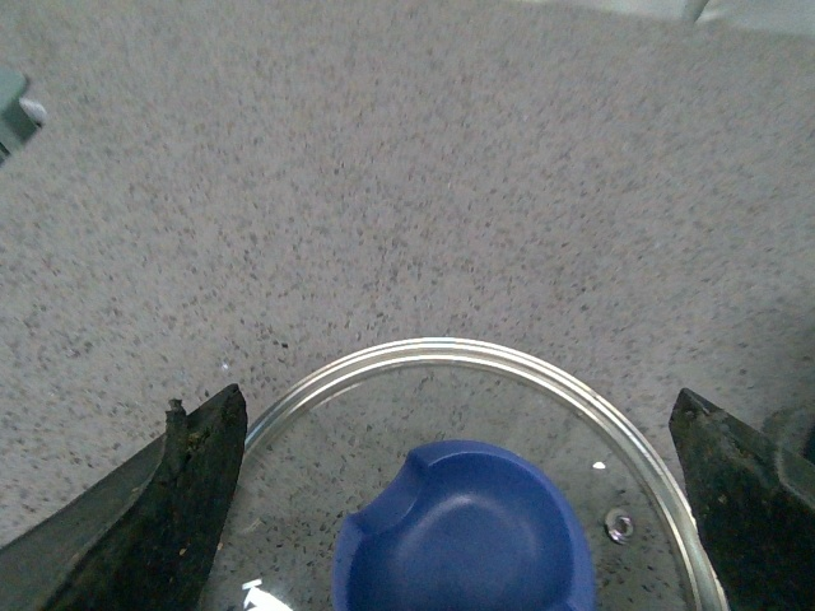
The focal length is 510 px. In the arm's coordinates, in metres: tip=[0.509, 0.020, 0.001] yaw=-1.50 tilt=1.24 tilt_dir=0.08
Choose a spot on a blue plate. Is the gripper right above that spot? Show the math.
Blue plate: at (471, 531)
Going straight down, the gripper lands at: (449, 467)
Gap right in the picture ≈ 0.005 m
Gap up in the picture ≈ -0.012 m
Picture right, in the arm's axes = (cos(yaw), sin(yaw)) = (cos(-1.50), sin(-1.50)) = (0.071, -0.997)
Picture up, in the arm's axes = (-sin(yaw), cos(yaw)) = (0.997, 0.071)
Move = gap right * picture right + gap up * picture up = 0.005 * (0.071, -0.997) + (-0.012) * (0.997, 0.071) = (-0.012, -0.006) m
New position = tip + move = (0.509, 0.020) + (-0.012, -0.006) = (0.497, 0.014) m
Length of the move = sqrt((-0.012)^2 + (-0.006)^2) = 0.013 m
Lined up (within 0.02 m)? 0.013 < 0.02, so yes
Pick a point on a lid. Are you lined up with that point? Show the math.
Lid: at (329, 446)
Going straight down, the gripper lands at: (449, 467)
Gap right in the picture ≈ -0.038 m
Gap up in the picture ≈ 0.030 m
Picture right, in the arm's axes = (cos(yaw), sin(yaw)) = (cos(-1.50), sin(-1.50)) = (0.071, -0.997)
Picture up, in the arm's axes = (-sin(yaw), cos(yaw)) = (0.997, 0.071)
Move = gap right * picture right + gap up * picture up = -0.038 * (0.071, -0.997) + 0.030 * (0.997, 0.071) = (0.027, 0.040) m
New position = tip + move = (0.509, 0.020) + (0.027, 0.040) = (0.536, 0.060) m
Length of the move = sqrt(0.027^2 + 0.040^2) = 0.048 m
Lined up (within 0.02 m)? 0.048 >= 0.02, so no
